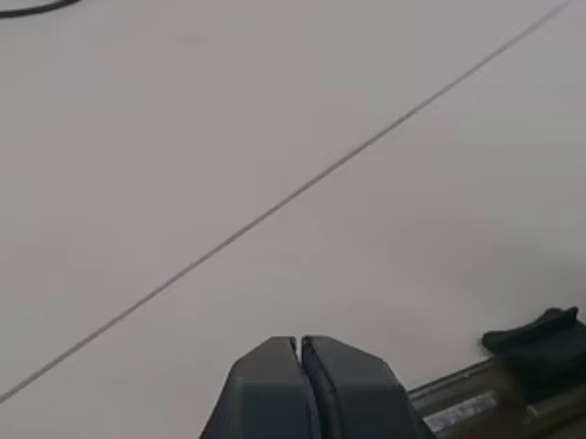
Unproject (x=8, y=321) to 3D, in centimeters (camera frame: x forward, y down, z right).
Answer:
(23.3, 3.2, -9.0)

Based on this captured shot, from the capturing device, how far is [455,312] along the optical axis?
0.246m

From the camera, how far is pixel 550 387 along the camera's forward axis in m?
0.217

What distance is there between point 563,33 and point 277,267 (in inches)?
11.00

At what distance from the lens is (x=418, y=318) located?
0.242 meters

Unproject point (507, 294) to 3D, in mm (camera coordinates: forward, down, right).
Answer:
(254, 25, 70)

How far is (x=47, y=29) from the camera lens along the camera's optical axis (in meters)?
0.432

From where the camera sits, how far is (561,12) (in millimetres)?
489

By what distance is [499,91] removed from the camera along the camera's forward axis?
15.32 inches

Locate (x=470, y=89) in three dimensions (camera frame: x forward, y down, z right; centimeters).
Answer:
(39.0, -6.2, 8.6)

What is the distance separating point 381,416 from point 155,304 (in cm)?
18.0

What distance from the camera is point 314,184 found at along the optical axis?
0.308 m

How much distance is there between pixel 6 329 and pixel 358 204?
13.8cm

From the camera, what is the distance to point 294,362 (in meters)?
0.084

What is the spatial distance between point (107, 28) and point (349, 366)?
391 mm

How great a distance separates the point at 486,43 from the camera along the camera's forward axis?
1.448 ft
